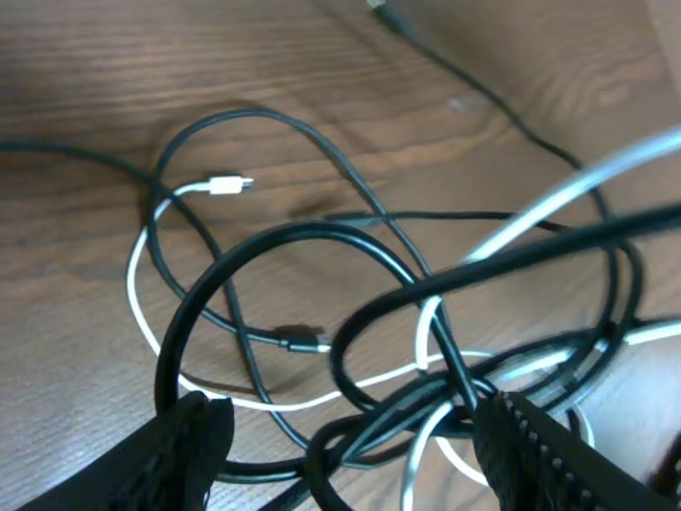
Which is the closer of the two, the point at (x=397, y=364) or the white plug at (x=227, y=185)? The white plug at (x=227, y=185)
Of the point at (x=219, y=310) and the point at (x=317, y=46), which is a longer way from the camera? The point at (x=317, y=46)
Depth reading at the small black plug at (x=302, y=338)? 27.2 cm
